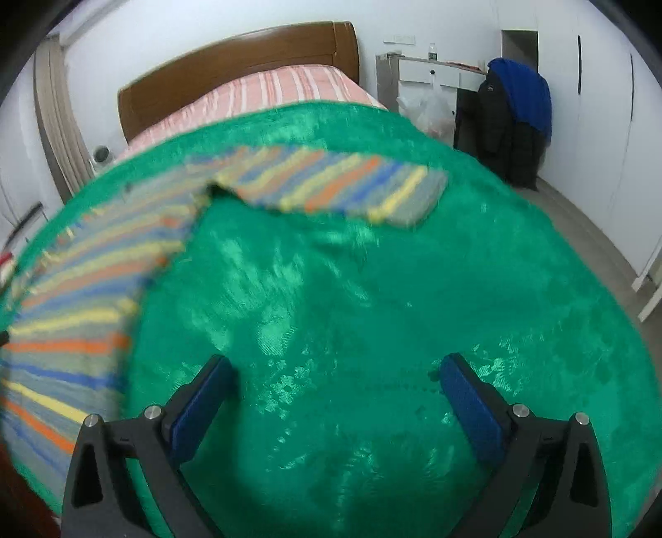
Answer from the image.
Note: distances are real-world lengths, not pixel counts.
Euclidean the spot at pixel (317, 335)–the spot at pixel (382, 486): 8.0 cm.
the spot at pixel (382, 486) z-depth: 7.7 cm.
the spot at pixel (405, 402) to the spot at pixel (509, 160) straight line: 193.0 cm.
d(the spot at pixel (397, 77), the spot at pixel (116, 321)): 166.6 cm.
extra depth of the spot at pixel (509, 160) over the spot at pixel (397, 77): 21.0 cm.
